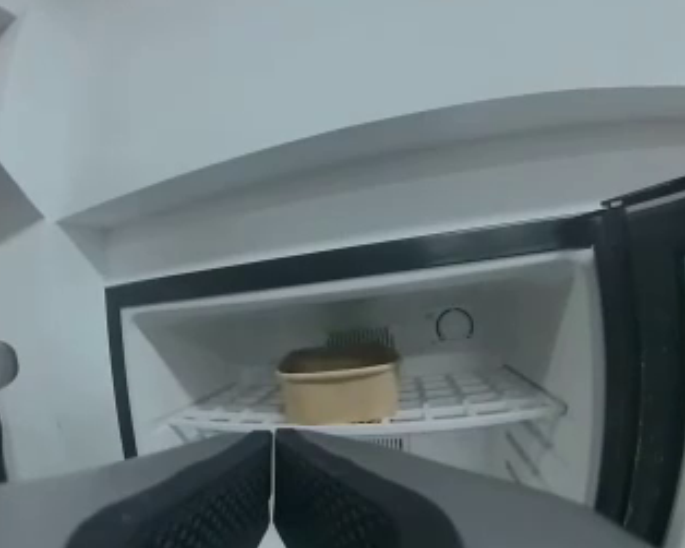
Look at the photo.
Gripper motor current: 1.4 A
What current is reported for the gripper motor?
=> 1.4 A
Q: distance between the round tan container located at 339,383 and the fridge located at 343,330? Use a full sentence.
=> Measured point to point, the round tan container located at 339,383 and the fridge located at 343,330 are 19.1 cm apart.
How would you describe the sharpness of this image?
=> The image is somewhat soft and lacks fine detail.
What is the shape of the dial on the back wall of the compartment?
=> The dial is circular.
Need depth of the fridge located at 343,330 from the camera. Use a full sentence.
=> The camera sees the fridge located at 343,330 at a depth of 44.2 cm.
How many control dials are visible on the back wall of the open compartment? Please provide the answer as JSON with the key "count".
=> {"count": 1}
